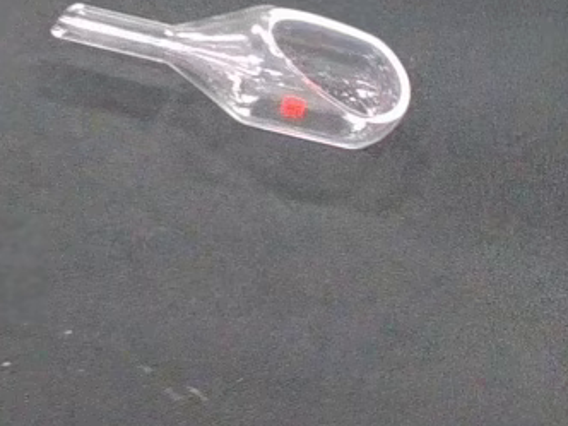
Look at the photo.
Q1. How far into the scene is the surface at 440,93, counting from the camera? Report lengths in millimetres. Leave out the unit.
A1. 331

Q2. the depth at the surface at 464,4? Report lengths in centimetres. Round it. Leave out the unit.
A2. 36

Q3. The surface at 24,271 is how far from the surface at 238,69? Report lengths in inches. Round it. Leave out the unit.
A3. 3

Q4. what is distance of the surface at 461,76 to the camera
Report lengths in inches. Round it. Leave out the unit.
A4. 13

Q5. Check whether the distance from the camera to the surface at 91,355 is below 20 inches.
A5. Yes

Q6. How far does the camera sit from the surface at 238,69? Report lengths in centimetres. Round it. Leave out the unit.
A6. 31

